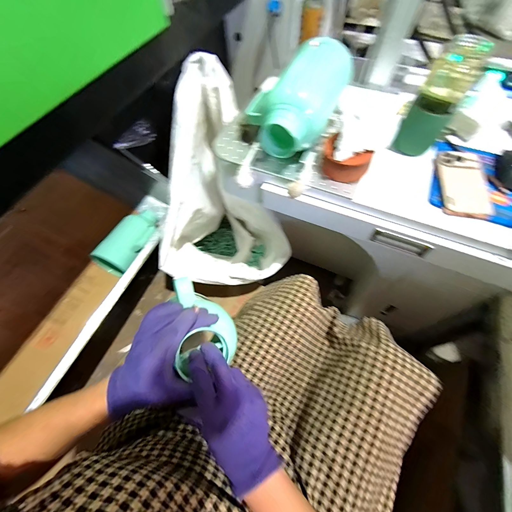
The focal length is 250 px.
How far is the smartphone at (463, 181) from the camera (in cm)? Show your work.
Edges: (455, 151), (469, 217)
Actual size across the view ≈ 13.4 cm
Size in the image = √((469 − 455)² + (217 − 151)²) = 67 px
Depth = focal length × actual size ÷ size in the image = 250 × 13.4 ÷ 67 = 50.0 cm
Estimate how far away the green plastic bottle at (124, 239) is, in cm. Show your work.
Edges: (149, 210), (104, 268)
Actual size across the view ≈ 25.7 cm
Size in the image = √((149 − 104)² + (268 − 210)²) = 73 px
Depth = focal length × actual size ÷ size in the image = 250 × 25.7 ÷ 73 = 88.0 cm
